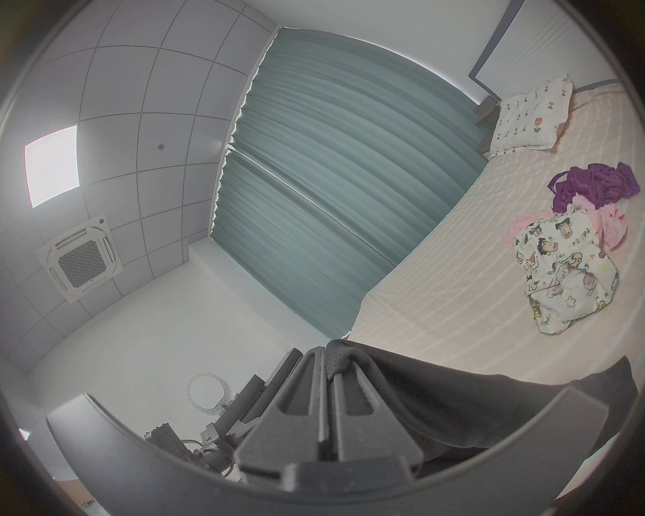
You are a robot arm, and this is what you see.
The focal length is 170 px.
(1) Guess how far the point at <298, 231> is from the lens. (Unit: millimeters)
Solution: 2054 millimeters from the camera.
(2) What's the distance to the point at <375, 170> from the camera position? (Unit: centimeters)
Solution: Depth: 144.8 centimeters.
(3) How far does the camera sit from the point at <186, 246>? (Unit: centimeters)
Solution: Its depth is about 250.2 centimeters.
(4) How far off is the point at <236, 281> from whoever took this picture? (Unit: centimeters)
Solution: That's 256.8 centimeters.
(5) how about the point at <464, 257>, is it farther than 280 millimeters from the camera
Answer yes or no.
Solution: Yes
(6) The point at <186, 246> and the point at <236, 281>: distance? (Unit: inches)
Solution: Straight line: 43.5 inches.
